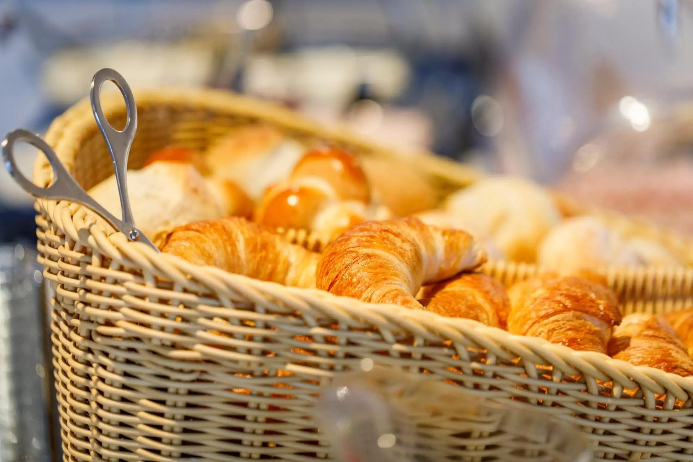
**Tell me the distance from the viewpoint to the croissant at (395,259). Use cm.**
Depth: 62.6 centimetres.

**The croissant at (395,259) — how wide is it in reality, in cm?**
I'd estimate 6.0 centimetres.

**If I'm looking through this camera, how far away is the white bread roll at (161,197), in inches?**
Looks like 28.7 inches.

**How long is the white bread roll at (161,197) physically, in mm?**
105 millimetres or so.

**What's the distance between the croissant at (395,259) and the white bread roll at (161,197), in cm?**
I get 21.4 centimetres.

